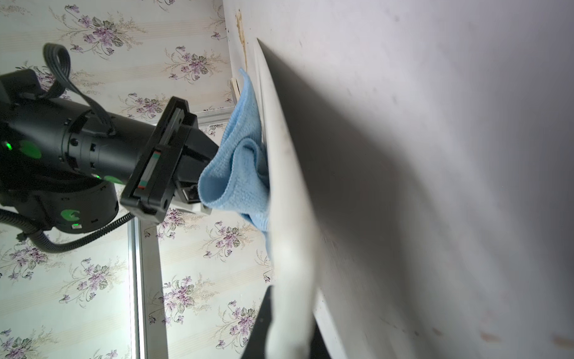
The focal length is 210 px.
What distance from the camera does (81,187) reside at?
19.7 centimetres

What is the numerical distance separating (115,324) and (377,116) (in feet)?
2.721

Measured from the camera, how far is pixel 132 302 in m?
0.571

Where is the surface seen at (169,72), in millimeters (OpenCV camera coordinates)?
(-361, -311, 640)

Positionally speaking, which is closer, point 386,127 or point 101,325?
point 386,127

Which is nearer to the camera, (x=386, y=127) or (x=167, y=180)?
(x=386, y=127)

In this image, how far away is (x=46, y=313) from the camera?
579 mm

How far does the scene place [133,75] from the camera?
2.028 feet

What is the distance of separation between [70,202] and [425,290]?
0.279 meters

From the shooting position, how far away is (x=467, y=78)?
41 millimetres

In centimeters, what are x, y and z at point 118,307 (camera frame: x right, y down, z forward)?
(-48.2, 34.3, 60.2)

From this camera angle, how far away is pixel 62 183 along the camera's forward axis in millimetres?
192

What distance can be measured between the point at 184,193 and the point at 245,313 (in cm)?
57.5

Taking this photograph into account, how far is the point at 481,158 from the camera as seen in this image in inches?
1.66

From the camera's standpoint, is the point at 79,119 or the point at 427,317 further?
the point at 79,119

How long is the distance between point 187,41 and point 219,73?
0.130m

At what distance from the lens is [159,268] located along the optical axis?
65.1 centimetres

